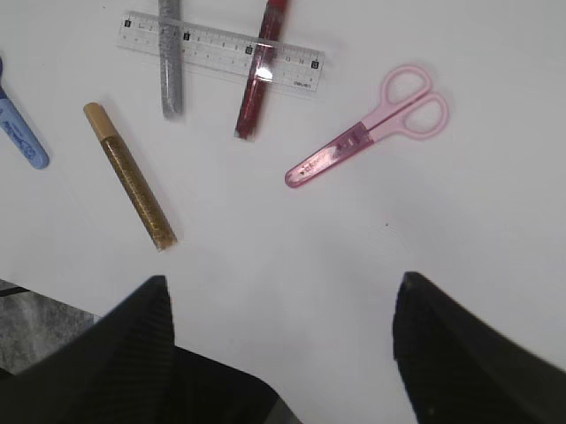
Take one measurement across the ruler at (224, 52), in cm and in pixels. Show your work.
Physical span ≈ 16.1 cm
Opposite edges: (119, 29), (320, 73)
Span in the image = √((320 - 119)² + (73 - 29)²) = 206 px
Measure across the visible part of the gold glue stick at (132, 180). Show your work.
Physical span ≈ 13.1 cm
Opposite edges: (90, 103), (169, 247)
Span in the image = √((169 - 90)² + (247 - 103)²) = 164 px
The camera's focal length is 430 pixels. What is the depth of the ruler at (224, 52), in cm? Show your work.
Distance = focal length × physical span / span in the image = 430 × 16.1 / 206 = 33.6 cm
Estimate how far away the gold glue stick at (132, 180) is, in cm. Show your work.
Distance = focal length × physical span / span in the image = 430 × 13.1 / 164 = 34.3 cm
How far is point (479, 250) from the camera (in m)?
0.294
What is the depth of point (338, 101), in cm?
31.5
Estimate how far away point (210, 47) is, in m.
0.322
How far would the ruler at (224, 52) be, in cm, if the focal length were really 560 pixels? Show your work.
Distance = focal length × physical span / span in the image = 560 × 16.1 / 206 = 43.8 cm
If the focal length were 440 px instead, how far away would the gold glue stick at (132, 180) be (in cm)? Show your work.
Distance = focal length × physical span / span in the image = 440 × 13.1 / 164 = 35.1 cm
